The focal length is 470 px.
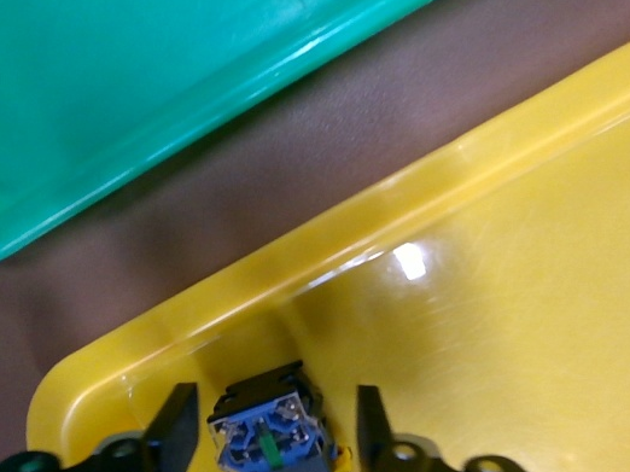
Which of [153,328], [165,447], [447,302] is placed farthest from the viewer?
[447,302]

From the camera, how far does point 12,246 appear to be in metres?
0.152

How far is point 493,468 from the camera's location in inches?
4.07

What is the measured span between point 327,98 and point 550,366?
0.424 feet

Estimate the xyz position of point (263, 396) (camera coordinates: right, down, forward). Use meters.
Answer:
(-0.017, 0.054, 0.157)

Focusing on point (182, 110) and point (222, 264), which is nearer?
point (182, 110)

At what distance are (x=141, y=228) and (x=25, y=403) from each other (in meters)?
0.089

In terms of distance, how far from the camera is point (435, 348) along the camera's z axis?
17.6cm

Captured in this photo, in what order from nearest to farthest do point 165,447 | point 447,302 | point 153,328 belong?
point 165,447 < point 153,328 < point 447,302

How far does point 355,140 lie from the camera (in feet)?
0.545

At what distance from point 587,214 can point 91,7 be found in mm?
190

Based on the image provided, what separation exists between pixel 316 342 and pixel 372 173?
6.6cm

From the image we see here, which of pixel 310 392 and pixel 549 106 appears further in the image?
pixel 310 392

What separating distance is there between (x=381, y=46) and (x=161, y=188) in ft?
0.306

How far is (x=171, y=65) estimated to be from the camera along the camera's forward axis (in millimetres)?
164

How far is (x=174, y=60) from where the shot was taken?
163mm

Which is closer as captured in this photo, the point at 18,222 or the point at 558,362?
the point at 18,222

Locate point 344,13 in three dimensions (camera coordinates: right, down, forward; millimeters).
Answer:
(9, -67, 140)

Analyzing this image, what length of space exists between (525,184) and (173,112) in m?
0.125

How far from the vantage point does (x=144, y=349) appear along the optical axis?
0.152 metres

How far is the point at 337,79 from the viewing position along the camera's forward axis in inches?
6.43

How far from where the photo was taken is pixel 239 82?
14.3cm

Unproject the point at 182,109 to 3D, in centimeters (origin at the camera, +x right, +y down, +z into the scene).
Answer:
(-4.3, -4.2, 15.3)
